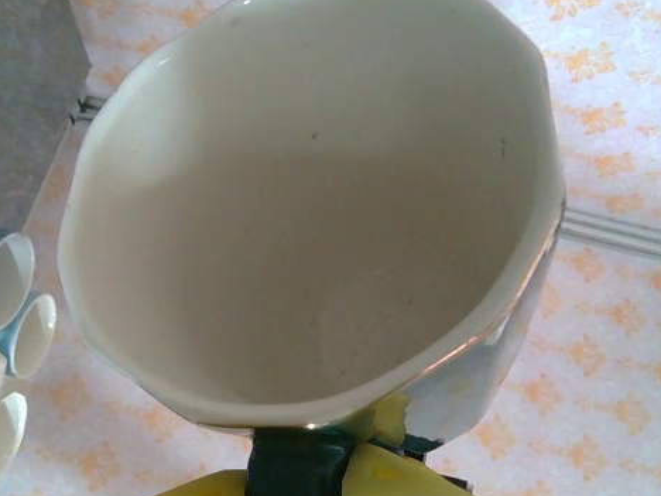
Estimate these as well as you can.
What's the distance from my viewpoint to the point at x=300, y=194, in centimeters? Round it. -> 14
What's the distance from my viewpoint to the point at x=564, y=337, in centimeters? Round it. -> 82
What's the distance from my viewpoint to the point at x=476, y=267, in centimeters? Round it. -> 12
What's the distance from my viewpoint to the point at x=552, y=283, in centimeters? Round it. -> 85
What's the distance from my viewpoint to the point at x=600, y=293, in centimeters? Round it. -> 86
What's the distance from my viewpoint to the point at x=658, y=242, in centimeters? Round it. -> 88
